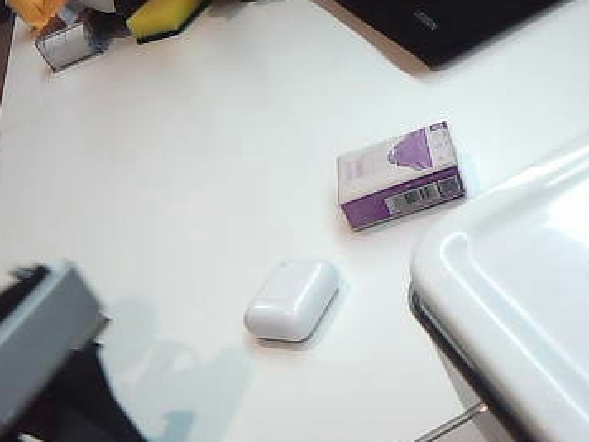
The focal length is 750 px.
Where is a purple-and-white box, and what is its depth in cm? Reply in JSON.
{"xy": [404, 174], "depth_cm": 44.9}
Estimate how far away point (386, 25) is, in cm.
65.7
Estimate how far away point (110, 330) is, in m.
0.502
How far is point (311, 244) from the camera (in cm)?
48.6
